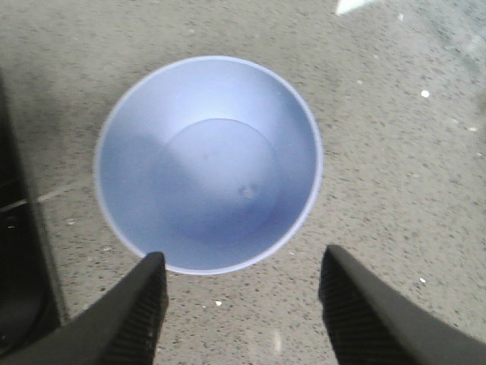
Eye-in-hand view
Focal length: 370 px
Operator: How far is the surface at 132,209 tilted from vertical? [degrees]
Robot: 23 degrees
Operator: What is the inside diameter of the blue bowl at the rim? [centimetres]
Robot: 14.5 cm
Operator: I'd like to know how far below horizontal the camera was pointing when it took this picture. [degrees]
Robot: 75 degrees
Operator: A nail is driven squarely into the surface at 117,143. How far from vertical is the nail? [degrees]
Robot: 73 degrees
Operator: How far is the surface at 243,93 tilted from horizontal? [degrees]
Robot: 78 degrees
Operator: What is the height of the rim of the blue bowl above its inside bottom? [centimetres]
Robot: 7.0 cm
